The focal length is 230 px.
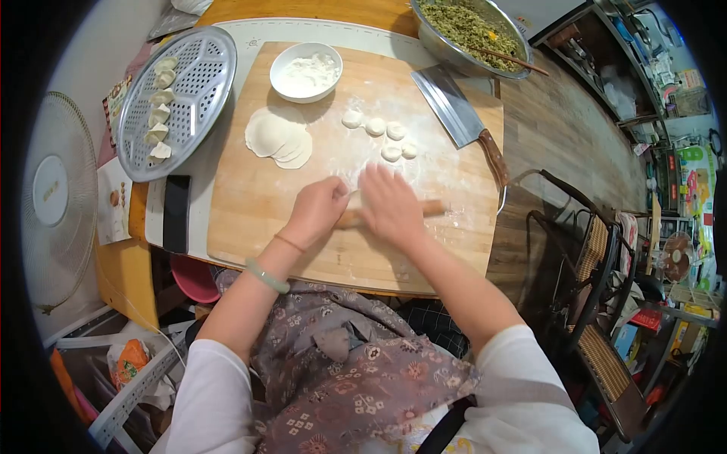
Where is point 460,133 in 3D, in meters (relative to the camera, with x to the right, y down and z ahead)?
(0.173, -0.187, 0.443)

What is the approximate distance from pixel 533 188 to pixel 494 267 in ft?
1.735

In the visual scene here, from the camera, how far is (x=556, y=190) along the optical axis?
1.224 metres

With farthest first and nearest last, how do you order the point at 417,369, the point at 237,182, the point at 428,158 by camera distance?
the point at 428,158 > the point at 237,182 > the point at 417,369

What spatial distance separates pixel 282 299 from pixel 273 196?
20.0cm

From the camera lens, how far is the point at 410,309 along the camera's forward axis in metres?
0.474

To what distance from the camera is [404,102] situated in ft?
1.377

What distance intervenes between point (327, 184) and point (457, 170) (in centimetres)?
26.7

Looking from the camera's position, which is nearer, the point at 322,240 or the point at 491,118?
the point at 322,240

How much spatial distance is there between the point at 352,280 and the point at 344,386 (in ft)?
0.778

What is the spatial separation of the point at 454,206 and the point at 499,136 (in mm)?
219

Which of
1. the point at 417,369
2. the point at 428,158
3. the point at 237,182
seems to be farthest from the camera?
the point at 428,158

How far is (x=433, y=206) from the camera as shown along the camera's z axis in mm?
415

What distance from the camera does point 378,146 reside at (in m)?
0.415

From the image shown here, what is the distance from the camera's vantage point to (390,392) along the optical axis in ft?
0.576

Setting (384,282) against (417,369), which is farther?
(384,282)

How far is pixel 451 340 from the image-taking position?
432 mm

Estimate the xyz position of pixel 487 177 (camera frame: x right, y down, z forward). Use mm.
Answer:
(239, -99, 464)

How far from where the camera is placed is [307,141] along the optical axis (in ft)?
1.266

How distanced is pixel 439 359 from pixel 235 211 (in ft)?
1.318

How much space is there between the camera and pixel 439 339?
1.411 ft

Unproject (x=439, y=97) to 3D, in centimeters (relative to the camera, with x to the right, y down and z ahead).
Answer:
(13.1, -26.8, 43.4)

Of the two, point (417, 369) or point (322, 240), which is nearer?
point (417, 369)
